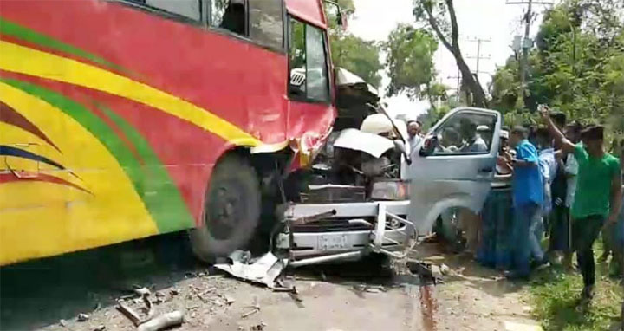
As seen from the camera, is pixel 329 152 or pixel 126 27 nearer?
pixel 126 27

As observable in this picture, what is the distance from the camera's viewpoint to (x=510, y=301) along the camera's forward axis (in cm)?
718

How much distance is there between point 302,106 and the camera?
874 cm

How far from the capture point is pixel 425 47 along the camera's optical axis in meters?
44.0

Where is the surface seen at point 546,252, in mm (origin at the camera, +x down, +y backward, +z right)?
(999, -8773, 2688)

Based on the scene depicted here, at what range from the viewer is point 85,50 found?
5188mm

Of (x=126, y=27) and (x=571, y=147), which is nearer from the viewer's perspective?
(x=126, y=27)

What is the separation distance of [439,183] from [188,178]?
3000mm

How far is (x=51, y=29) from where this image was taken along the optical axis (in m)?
4.88

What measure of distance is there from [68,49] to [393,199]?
3.78m

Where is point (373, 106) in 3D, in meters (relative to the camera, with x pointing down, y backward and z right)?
(-0.74, -9.48, 0.77)

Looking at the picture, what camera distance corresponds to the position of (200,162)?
661cm

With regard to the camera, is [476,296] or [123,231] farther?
[476,296]

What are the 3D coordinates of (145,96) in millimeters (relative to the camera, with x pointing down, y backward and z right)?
(-523, -5812, -1267)

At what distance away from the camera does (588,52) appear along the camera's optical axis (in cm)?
1816

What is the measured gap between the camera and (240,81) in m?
7.18

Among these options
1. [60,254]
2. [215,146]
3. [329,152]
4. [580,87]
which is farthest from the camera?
[580,87]

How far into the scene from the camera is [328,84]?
9.48 metres

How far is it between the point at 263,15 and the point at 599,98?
10.1m

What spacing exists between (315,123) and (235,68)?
84.6 inches

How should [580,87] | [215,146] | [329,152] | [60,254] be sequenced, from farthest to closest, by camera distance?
1. [580,87]
2. [329,152]
3. [215,146]
4. [60,254]

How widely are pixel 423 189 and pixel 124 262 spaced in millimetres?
3246

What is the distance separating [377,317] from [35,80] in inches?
123
